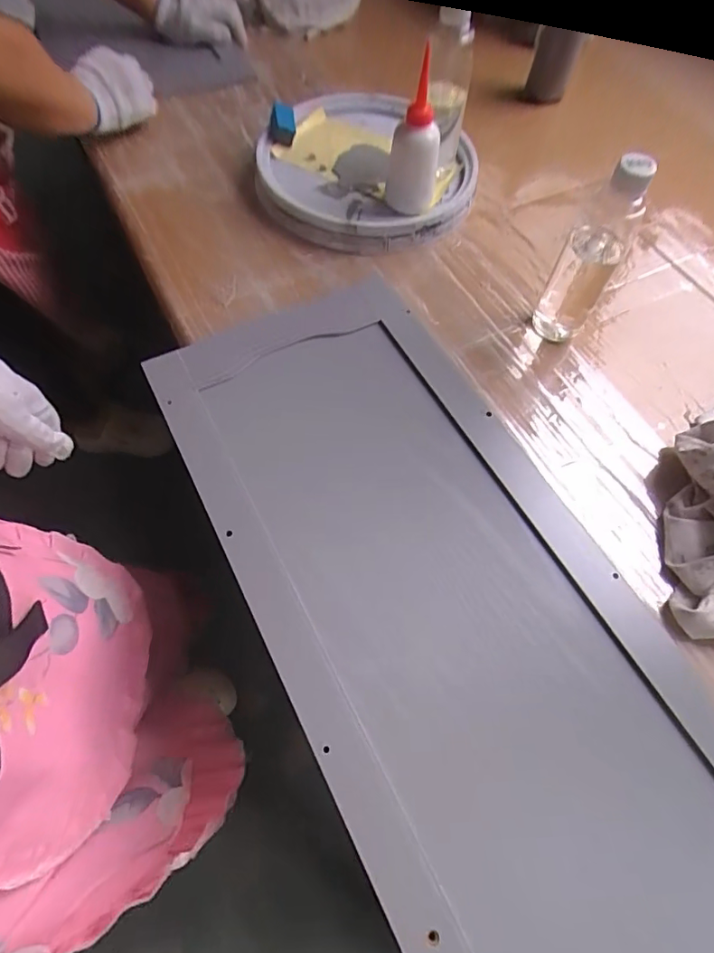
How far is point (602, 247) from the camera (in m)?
0.488
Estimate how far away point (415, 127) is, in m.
0.544
